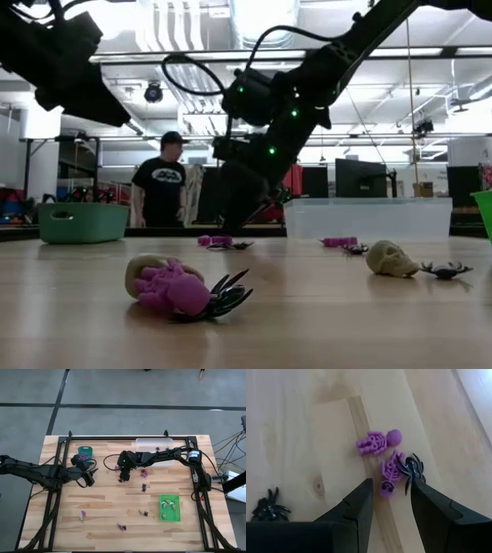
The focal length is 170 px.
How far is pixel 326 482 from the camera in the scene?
0.125m

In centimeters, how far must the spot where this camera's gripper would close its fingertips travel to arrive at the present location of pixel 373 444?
3.5

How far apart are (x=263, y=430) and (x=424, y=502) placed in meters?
0.128

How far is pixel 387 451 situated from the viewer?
12.9 centimetres

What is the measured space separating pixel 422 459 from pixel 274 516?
114 millimetres

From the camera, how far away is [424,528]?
82mm

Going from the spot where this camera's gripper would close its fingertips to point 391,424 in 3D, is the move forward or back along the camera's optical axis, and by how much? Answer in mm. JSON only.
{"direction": "forward", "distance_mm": 27}

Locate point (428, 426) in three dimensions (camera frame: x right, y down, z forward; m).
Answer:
(0.049, -0.029, 0.136)

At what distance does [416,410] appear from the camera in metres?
0.139

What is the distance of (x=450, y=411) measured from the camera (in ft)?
0.456

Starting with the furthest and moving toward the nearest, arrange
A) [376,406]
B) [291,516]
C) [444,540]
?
[376,406], [291,516], [444,540]

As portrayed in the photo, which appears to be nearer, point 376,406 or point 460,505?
point 460,505

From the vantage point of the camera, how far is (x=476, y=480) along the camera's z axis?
0.412 feet

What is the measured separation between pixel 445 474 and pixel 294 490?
0.373 ft

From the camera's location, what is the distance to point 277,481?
0.125 m

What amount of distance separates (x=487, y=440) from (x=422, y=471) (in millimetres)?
65

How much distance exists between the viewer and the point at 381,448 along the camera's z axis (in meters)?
0.121

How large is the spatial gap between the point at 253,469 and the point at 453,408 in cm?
16.6

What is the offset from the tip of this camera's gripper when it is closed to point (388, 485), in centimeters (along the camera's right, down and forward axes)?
(-0.4, -0.1, 0.6)

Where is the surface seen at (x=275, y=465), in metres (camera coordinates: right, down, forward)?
(-0.069, 0.004, 0.127)

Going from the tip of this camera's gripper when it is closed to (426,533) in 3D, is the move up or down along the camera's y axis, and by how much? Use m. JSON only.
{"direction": "down", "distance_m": 0.018}

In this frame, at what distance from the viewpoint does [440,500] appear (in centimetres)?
7.3

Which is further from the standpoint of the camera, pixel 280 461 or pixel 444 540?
pixel 280 461

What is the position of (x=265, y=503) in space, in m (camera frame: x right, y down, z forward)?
(-0.072, 0.029, 0.119)

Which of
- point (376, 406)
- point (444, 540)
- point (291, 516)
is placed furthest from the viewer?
point (376, 406)

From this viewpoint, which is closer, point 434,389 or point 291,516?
point 291,516

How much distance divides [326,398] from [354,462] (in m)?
0.060
